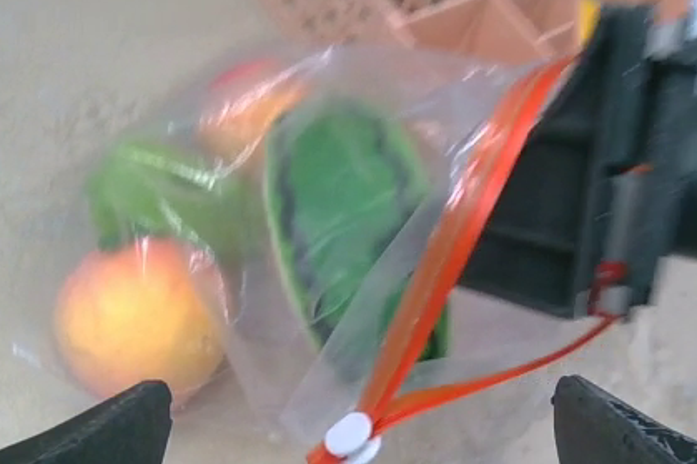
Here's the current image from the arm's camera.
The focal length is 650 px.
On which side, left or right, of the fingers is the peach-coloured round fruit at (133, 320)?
Left.
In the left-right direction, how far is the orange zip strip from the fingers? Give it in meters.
Right 0.039 metres.
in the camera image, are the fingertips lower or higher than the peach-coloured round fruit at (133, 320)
Lower.
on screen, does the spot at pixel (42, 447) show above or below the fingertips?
Below.
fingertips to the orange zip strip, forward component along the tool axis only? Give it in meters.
About 0.077 metres.
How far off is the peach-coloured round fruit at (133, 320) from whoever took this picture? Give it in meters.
About 0.267 metres.
